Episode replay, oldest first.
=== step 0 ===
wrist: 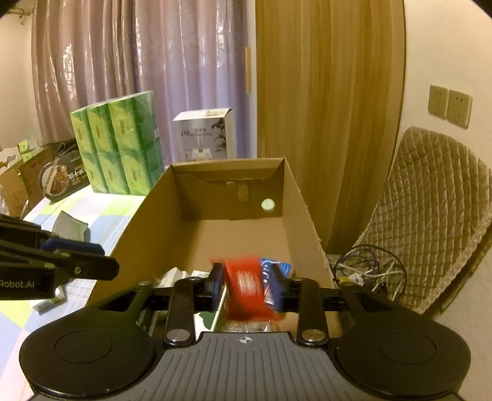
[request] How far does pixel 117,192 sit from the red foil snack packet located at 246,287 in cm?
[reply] 59.2 cm
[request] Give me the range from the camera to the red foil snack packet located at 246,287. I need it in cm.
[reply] 12.9 cm
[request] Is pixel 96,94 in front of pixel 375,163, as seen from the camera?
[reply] nope
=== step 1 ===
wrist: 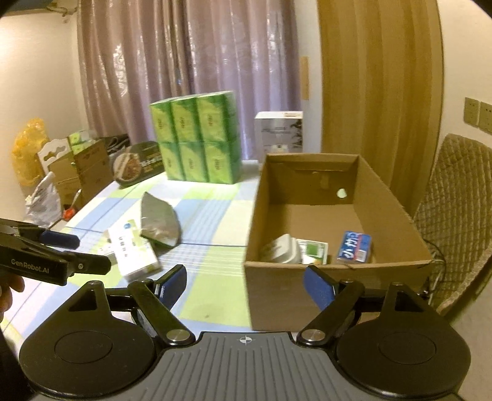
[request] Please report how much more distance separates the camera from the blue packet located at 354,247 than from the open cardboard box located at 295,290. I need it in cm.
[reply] 12.9 cm
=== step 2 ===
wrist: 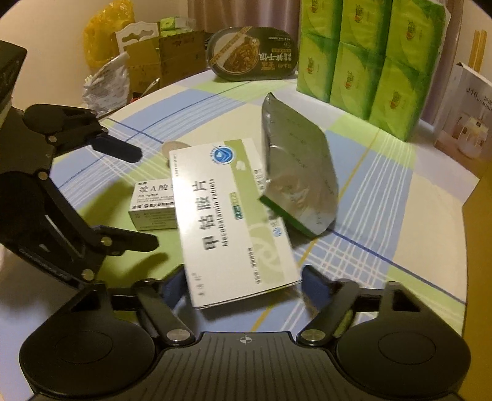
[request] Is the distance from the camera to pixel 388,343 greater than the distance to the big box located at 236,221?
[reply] nope
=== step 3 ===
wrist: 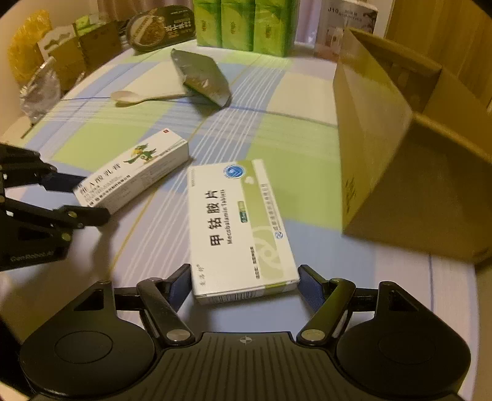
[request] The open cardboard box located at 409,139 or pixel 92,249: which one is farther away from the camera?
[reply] pixel 92,249
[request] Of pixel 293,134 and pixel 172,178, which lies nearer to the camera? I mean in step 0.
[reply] pixel 172,178
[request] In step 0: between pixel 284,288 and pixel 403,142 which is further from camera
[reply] pixel 403,142
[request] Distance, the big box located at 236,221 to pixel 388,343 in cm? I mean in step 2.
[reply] 11.9 cm
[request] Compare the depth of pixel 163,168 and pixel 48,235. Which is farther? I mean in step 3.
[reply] pixel 163,168
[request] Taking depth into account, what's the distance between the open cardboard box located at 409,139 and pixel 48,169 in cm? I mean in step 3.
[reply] 27.2 cm
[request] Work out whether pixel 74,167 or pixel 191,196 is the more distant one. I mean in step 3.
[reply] pixel 74,167
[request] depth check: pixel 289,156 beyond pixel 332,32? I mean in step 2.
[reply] nope
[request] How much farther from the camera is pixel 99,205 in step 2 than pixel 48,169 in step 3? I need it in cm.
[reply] 6.7 cm
